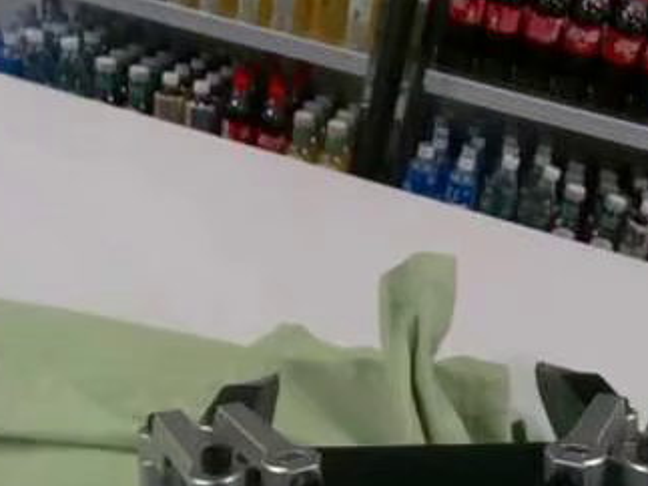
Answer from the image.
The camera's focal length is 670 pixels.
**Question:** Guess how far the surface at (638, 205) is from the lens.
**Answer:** Looks like 1245mm.

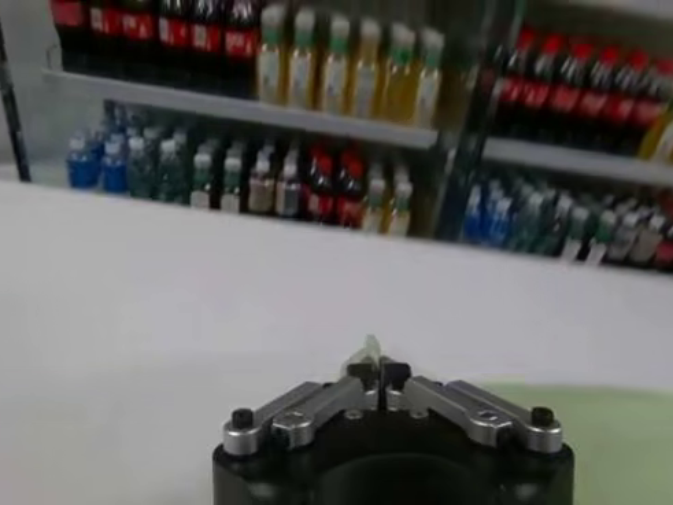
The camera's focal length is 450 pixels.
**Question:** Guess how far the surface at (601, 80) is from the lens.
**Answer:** Looks like 1040mm.

